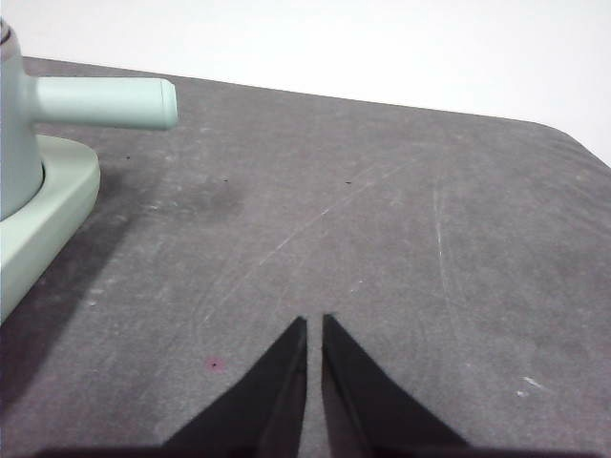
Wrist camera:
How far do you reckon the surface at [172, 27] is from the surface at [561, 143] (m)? approximately 0.614 m
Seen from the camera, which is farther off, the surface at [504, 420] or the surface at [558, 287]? the surface at [558, 287]
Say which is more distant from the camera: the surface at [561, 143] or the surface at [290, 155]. the surface at [561, 143]
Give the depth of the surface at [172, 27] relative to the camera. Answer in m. approximately 0.646 m
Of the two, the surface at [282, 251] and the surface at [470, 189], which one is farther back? the surface at [470, 189]
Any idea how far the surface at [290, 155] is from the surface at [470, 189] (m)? approximately 0.206 m
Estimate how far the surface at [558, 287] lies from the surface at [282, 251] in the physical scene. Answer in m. approximately 0.226 m
